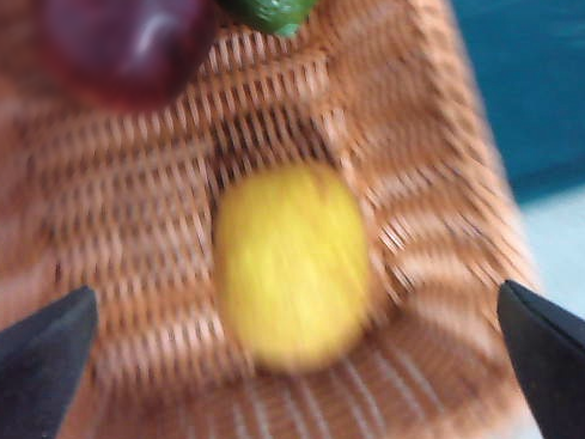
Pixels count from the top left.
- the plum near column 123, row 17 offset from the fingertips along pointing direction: 2.6 inches
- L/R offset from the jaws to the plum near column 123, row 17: 2.1 inches to the left
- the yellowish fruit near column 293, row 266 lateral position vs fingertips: 0.1 inches to the left
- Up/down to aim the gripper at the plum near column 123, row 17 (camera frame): up
